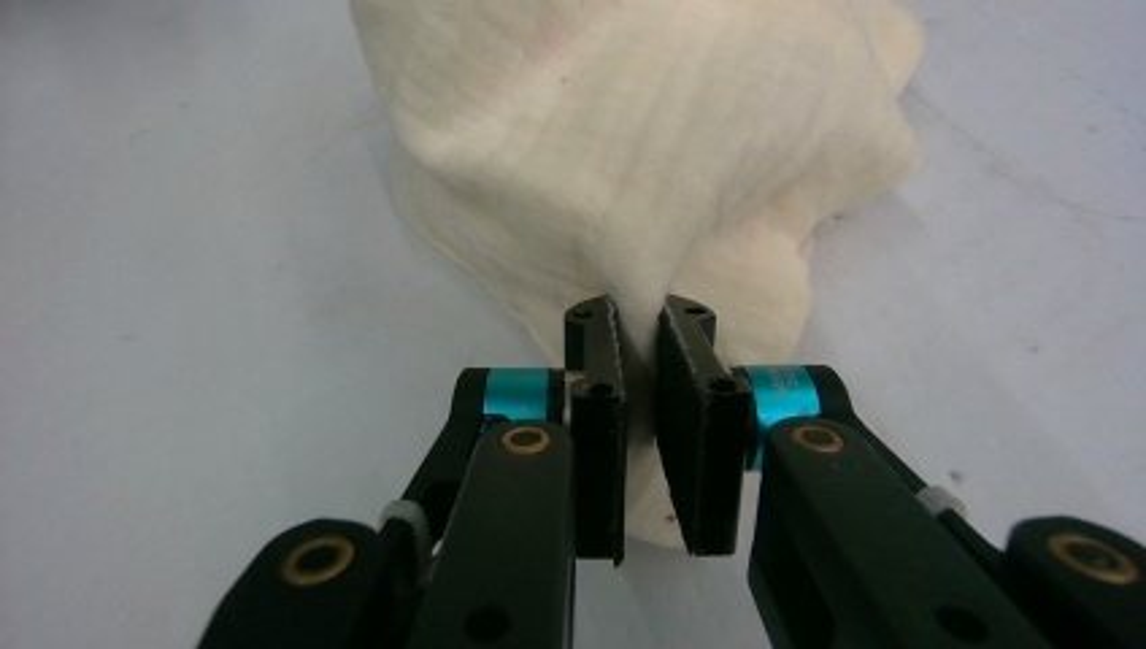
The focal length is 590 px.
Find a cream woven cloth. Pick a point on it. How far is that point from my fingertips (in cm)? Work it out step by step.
Where the fingertips would meet: pixel (618, 358), depth ≈ 11.2 cm
Cream woven cloth: pixel (639, 139), depth ≈ 11.0 cm
Forward = object depth − fingertip depth = 11.0 − 11.2 = -0.2 cm
Right of the fingertips ≈ 0.4 cm
Down from the fingertips ≈ -4.1 cm
Straight-line distance = √(forward² + right² + down²) = √((-0.2)² + 0.4² + (-4.1)²) = 4.1 cm
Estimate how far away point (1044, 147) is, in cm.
14.9
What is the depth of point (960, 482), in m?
0.117
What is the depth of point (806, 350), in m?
0.123
